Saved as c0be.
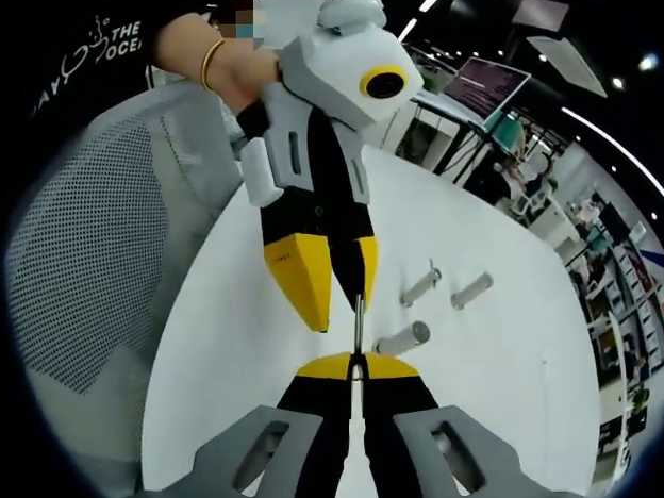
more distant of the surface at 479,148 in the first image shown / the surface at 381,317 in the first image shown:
the surface at 479,148 in the first image shown
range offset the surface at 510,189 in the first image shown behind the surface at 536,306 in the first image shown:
56.2 inches
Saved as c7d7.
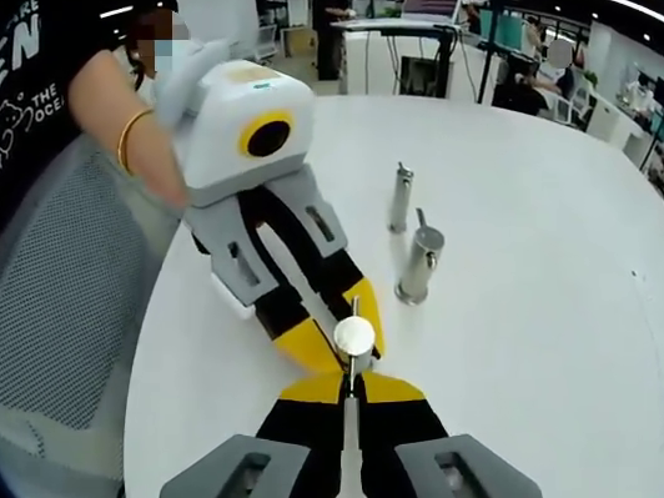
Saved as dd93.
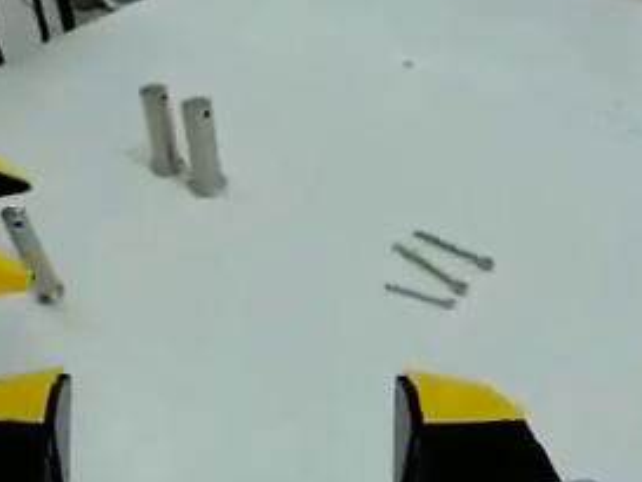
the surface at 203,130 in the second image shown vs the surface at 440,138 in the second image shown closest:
the surface at 203,130 in the second image shown
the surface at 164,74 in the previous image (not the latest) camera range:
3.2 inches
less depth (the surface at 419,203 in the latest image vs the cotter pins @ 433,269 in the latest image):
the cotter pins @ 433,269 in the latest image
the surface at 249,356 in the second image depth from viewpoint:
6.9 inches
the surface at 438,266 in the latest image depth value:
11.0 inches
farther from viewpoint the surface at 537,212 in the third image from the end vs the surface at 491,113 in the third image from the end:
the surface at 537,212 in the third image from the end
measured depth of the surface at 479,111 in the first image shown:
17.2 inches
